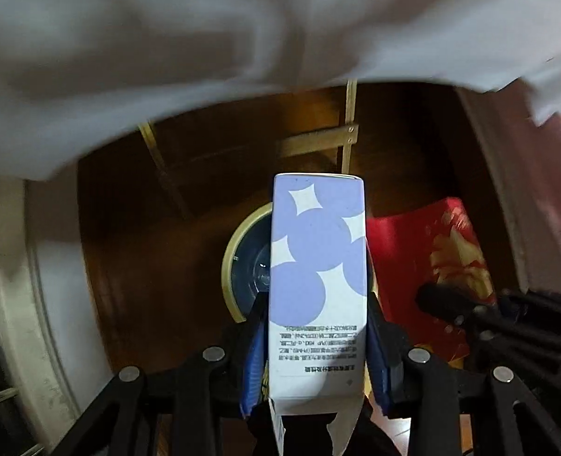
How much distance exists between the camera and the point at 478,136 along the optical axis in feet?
1.427

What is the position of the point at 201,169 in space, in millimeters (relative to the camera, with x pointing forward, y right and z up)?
(540, -155, 113)

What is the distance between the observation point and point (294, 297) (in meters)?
0.095

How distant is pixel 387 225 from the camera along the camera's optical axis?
17.8 cm

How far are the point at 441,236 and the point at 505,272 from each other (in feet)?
1.523

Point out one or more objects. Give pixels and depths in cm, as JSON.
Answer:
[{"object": "bin", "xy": [232, 268], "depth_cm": 41.9}, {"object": "blurred white cloth", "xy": [220, 16], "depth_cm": 9.4}, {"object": "purple-and-white carton", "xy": [318, 282], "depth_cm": 9.6}, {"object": "package", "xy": [434, 268], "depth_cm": 15.3}]

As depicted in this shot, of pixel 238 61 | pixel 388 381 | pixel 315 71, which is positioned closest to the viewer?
pixel 388 381

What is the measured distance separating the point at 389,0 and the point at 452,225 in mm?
128

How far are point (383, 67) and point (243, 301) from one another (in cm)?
39.3

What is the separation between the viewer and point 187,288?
651 millimetres

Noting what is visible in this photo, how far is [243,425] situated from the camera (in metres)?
0.609

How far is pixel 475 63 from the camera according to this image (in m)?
0.146

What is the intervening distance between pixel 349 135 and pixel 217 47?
19.15 inches

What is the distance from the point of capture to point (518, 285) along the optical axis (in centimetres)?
40.1

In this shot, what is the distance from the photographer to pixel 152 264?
0.654 metres

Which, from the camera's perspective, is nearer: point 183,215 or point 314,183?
point 314,183

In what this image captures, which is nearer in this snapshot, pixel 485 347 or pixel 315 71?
pixel 485 347

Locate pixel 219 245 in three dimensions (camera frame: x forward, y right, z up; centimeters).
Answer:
(66.8, -14.5, -4.1)
